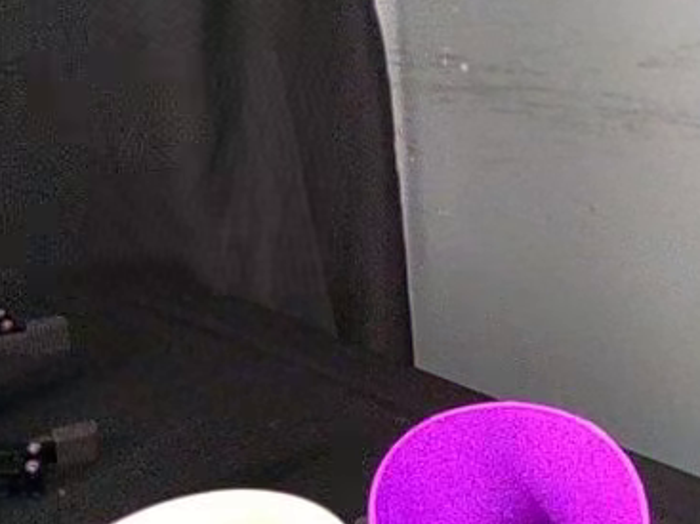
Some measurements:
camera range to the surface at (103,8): 31 inches
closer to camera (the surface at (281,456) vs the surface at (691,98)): the surface at (281,456)
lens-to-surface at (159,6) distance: 32 inches
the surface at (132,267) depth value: 33 inches
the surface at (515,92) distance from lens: 30 inches
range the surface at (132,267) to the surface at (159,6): 11 inches
